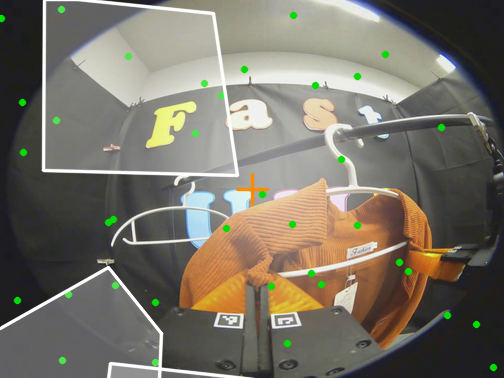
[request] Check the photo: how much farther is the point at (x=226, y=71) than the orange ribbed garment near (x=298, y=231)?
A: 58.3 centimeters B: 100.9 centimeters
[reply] B
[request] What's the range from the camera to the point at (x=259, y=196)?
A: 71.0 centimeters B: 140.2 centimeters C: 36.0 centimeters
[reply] A
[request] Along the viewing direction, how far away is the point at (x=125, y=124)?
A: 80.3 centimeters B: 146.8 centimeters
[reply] A
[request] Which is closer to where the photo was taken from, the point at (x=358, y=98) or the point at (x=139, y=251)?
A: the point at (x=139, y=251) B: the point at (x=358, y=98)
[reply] A
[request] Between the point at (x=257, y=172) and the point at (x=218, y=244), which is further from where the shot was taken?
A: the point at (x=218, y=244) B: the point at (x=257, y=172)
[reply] B
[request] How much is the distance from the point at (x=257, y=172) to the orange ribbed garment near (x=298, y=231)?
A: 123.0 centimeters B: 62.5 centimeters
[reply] B
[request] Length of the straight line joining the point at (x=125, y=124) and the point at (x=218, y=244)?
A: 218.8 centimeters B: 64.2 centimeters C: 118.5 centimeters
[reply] C
